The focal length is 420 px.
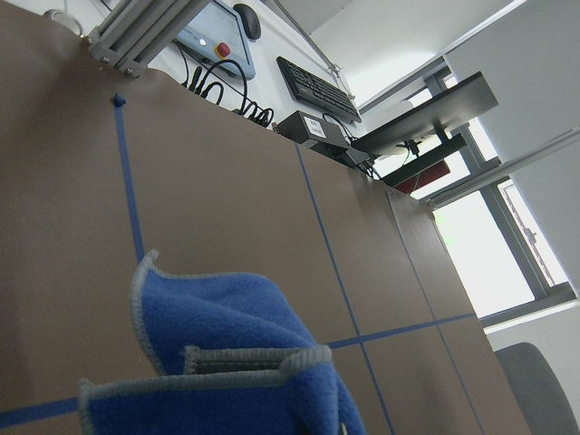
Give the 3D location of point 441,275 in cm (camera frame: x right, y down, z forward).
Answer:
(44.6, 16.2, 124.1)

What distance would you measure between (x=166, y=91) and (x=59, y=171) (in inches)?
9.11

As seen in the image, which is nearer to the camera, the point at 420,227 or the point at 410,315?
the point at 410,315

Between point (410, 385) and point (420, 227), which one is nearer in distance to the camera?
point (410, 385)

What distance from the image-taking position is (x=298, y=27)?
1.363 metres

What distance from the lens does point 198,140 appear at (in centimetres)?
60.0

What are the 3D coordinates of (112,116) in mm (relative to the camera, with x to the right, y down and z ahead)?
(-206, -120, 489)

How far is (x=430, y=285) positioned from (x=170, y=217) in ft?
2.752

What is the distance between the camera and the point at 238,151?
0.671 meters

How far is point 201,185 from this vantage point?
563mm

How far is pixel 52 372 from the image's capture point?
0.323 metres

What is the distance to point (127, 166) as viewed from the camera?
47.5 cm

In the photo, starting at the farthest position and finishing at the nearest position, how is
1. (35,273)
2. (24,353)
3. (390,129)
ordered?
(390,129) > (35,273) > (24,353)

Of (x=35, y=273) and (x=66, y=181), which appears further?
(x=66, y=181)

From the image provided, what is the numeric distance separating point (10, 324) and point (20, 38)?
0.980 feet

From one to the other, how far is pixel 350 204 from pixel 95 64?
59.2 cm

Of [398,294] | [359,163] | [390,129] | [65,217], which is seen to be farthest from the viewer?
[359,163]

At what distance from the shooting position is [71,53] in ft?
1.562

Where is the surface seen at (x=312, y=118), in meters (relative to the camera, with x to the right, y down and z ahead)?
(0.056, -0.261, 1.081)

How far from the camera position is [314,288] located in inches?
26.39

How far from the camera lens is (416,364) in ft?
2.750

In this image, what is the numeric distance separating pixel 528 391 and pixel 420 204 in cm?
99.3

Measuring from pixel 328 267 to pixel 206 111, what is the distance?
330 millimetres
